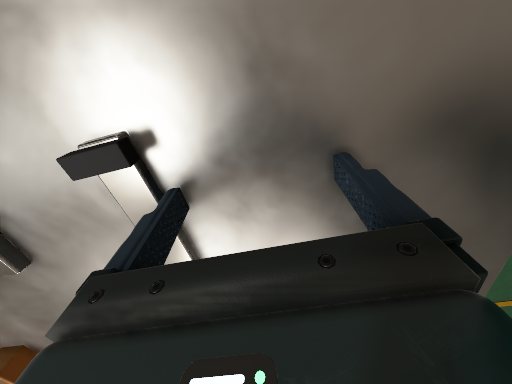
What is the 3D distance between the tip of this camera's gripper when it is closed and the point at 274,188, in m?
0.014

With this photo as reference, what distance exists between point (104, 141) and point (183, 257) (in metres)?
0.106

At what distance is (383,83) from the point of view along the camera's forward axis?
0.119m

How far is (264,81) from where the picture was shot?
11.8cm

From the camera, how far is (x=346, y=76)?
11.7cm

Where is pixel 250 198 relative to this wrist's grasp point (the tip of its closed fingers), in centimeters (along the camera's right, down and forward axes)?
(-0.4, 1.1, 0.7)

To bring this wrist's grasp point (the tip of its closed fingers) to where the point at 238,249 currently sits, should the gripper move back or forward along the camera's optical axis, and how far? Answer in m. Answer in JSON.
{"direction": "forward", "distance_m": 0.036}

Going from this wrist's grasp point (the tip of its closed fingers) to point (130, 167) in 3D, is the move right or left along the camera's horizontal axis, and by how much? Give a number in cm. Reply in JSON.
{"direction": "left", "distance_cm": 8.1}

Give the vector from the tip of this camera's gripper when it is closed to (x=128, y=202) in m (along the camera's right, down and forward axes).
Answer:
(-0.091, 0.014, -0.003)

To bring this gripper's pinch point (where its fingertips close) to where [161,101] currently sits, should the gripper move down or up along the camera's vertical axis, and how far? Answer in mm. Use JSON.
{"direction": "up", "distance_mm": 47}

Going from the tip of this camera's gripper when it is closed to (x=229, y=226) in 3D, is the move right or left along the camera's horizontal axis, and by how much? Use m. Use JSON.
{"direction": "left", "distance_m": 0.022}

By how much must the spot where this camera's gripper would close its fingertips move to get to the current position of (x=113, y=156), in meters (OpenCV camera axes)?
(-0.080, -0.014, -0.034)

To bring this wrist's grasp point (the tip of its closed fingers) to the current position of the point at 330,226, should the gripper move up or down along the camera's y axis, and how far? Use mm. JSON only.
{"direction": "down", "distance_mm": 35}

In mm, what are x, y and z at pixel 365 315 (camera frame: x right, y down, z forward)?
(23, 26, 43)

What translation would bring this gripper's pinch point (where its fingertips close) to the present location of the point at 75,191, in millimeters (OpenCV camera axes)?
(-135, 6, 4)

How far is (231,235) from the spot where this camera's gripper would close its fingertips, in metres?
0.056

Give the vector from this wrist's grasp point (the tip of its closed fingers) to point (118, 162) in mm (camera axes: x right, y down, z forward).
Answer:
(-79, -10, -32)

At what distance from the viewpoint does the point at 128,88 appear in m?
0.120

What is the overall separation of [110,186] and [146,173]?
0.086ft

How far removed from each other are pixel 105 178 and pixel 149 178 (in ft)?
0.089
